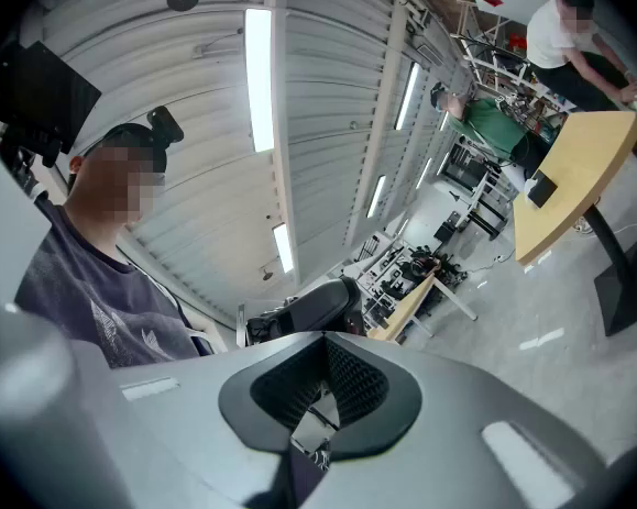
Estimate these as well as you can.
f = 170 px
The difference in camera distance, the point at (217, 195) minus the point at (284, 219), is -0.80 m.
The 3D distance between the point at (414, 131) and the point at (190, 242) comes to 5.16 m.
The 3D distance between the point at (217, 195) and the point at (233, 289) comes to 1.86 m.
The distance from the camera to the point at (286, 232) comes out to 2.28 m.
